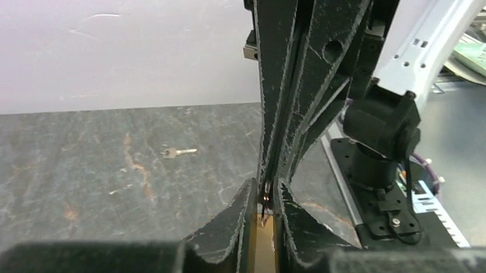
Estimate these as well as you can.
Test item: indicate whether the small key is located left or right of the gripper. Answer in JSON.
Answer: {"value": "left"}
